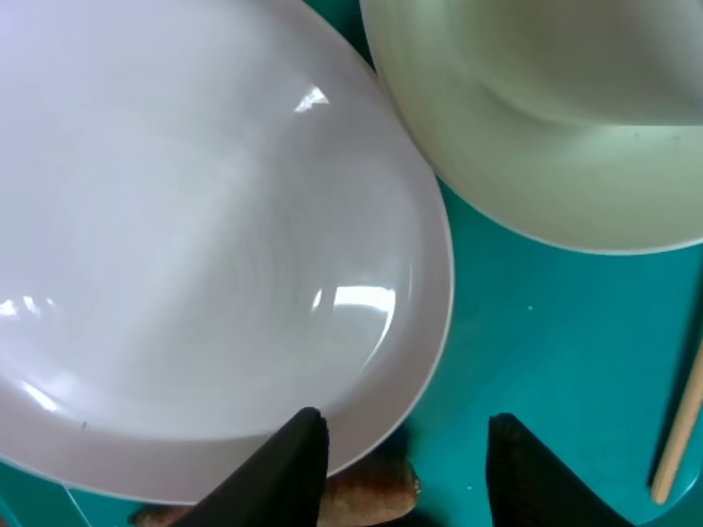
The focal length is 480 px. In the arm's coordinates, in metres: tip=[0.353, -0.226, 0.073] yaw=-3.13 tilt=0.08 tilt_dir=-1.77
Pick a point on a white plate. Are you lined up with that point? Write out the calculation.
White plate: at (196, 265)
Where the gripper would land: (403, 293)
Gap right in the picture ≈ -0.069 m
Gap up in the picture ≈ 0.008 m
Picture right, in the arm's axes = (cos(yaw), sin(yaw)) = (cos(-3.13), sin(-3.13)) = (-1.000, -0.012)
Picture up, in the arm's axes = (-sin(yaw), cos(yaw)) = (0.012, -1.000)
Move = gap right × picture right + gap up × picture up = -0.069 × (-1.000, -0.012) + 0.008 × (0.012, -1.000) = (0.069, -0.007) m
Target = tip + move = (0.353, -0.226) + (0.069, -0.007) = (0.422, -0.233) m
Distance to move = √(0.069² + (-0.007)²) = 0.069 m
Lined up (within 0.02 m)? 0.069 ≥ 0.02, so no
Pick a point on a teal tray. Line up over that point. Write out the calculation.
Teal tray: at (574, 334)
Where the gripper would land: (403, 293)
Gap right in the picture ≈ 0.064 m
Gap up in the picture ≈ -0.022 m
Picture right, in the arm's axes = (cos(yaw), sin(yaw)) = (cos(-3.13), sin(-3.13)) = (-1.000, -0.012)
Picture up, in the arm's axes = (-sin(yaw), cos(yaw)) = (0.012, -1.000)
Move = gap right × picture right + gap up × picture up = 0.064 × (-1.000, -0.012) + (-0.022) × (0.012, -1.000) = (-0.064, 0.021) m
Target = tip + move = (0.353, -0.226) + (-0.064, 0.021) = (0.289, -0.205) m
Distance to move = √((-0.064)² + 0.021²) = 0.067 m
Lined up before moving (within 0.02 m)? 0.067 ≥ 0.02, so no
